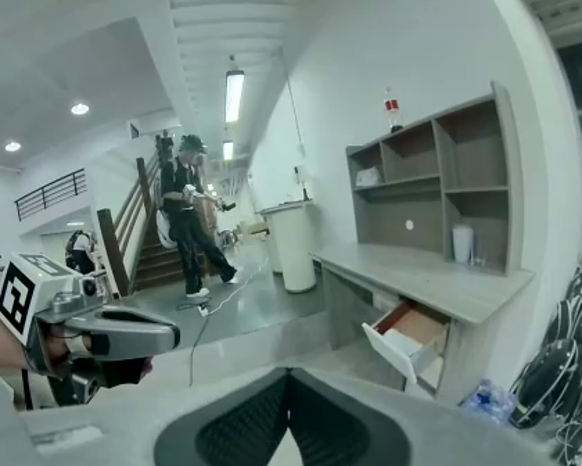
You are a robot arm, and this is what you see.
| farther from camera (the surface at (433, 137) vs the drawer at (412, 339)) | The surface at (433, 137) |
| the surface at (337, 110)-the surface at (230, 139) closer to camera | The surface at (337, 110) |
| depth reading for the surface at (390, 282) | 639 millimetres |
